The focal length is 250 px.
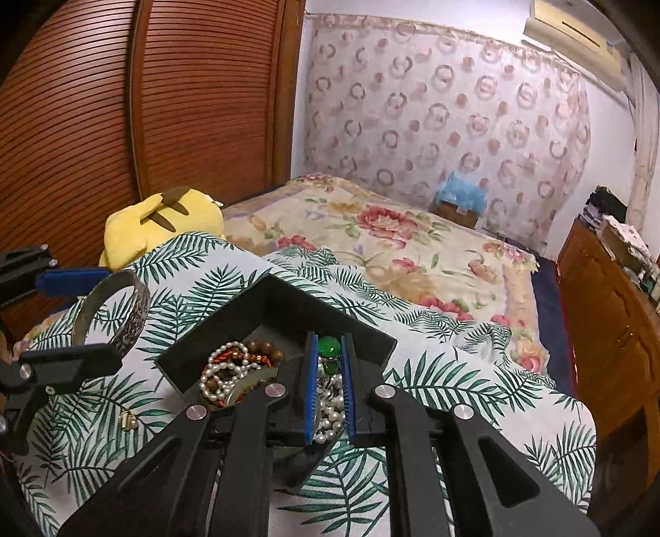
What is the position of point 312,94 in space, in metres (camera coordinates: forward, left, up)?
(1.753, 0.143, 1.565)

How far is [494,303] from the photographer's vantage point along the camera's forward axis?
2.402ft

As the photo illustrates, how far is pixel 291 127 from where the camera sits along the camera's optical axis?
1.858m

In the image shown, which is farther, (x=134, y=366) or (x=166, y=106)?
(x=166, y=106)

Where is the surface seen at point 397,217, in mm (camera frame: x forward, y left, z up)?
(1145, -325, 288)

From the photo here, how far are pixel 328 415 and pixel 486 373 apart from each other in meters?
0.174

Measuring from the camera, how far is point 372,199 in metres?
1.271

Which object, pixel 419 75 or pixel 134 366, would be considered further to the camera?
pixel 419 75

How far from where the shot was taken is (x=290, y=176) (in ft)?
7.309

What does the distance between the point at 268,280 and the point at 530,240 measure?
2.100 meters

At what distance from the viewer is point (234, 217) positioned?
86.2 cm

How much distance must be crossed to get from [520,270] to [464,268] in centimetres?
34.8

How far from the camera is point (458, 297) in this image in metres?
0.740

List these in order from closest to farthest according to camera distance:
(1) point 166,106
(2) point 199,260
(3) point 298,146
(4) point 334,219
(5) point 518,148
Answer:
(2) point 199,260 → (1) point 166,106 → (4) point 334,219 → (5) point 518,148 → (3) point 298,146

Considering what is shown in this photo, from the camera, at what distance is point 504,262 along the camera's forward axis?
3.105ft

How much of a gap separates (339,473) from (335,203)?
1.137m

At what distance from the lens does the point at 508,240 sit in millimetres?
1594
